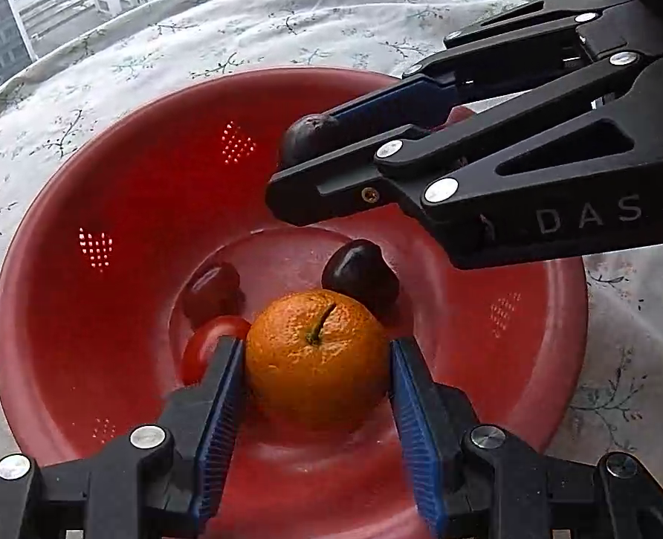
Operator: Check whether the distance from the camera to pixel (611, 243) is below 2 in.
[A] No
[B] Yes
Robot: [A]
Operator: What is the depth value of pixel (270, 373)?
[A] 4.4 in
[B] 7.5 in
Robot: [A]
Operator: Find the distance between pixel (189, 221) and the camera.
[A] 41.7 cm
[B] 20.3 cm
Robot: [B]
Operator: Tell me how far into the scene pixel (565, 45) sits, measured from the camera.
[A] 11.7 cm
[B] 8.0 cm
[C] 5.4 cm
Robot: [A]
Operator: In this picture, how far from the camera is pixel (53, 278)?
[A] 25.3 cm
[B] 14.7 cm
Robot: [B]
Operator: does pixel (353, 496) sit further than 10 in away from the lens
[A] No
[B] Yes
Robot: [A]
